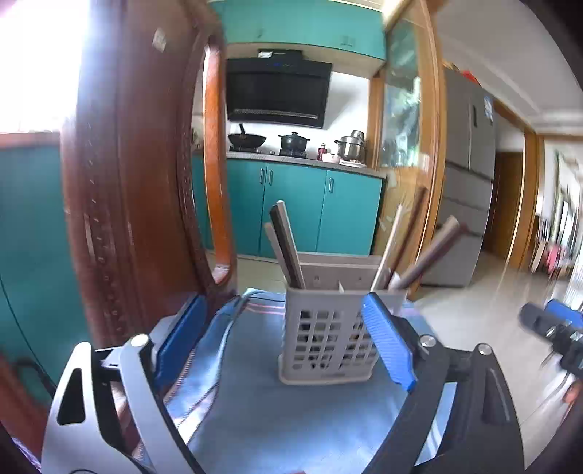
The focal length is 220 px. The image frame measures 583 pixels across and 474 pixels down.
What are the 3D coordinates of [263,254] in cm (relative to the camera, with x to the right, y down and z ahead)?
(-13.9, 14.4, 170.7)

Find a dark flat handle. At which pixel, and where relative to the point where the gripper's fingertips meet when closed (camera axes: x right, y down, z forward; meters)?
(286, 248), offset (0.004, -0.023, 0.074)

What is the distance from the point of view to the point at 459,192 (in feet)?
4.213

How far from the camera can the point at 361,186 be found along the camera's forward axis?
1506 mm

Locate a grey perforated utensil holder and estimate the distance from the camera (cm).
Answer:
(324, 343), 24.0 cm

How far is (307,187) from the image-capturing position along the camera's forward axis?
5.043 feet

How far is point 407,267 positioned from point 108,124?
1.259 m

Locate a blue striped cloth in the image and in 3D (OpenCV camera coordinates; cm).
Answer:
[292, 419], at (1.2, 22.2, 20.3)

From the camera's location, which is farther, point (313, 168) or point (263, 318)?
point (313, 168)

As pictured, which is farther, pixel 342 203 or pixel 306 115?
pixel 306 115

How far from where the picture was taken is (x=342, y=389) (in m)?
0.251

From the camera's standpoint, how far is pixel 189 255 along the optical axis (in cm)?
25.4

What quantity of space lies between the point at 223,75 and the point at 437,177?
1.043m

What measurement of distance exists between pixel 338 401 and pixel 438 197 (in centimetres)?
125.4

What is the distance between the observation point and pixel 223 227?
1.192 feet

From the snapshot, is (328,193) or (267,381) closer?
(267,381)

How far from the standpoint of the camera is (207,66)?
0.294m

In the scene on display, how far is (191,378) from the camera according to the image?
0.797ft

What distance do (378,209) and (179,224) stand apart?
5.172 feet

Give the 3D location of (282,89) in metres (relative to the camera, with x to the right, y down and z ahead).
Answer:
(0.006, -1.236, 1.603)
